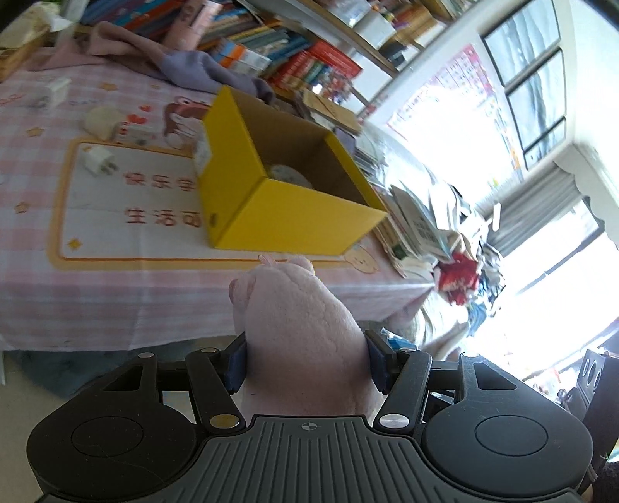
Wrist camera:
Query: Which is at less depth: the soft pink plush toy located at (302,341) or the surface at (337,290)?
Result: The soft pink plush toy located at (302,341).
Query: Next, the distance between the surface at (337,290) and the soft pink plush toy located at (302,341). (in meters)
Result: 0.341 m.
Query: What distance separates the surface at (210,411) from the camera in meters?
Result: 0.063 m.
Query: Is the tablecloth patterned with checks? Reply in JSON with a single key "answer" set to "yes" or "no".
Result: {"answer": "yes"}
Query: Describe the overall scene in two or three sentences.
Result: A black gripper holds a soft pink object in front of a table covered with a pink and white cloth. An open yellow box and a few small white items sit on the table, with rows of books behind them. To the right is a cluttered area beside bright windows, and the view is tilted.
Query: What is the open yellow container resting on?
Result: The cloth-covered table
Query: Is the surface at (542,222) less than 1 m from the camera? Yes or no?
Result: No.
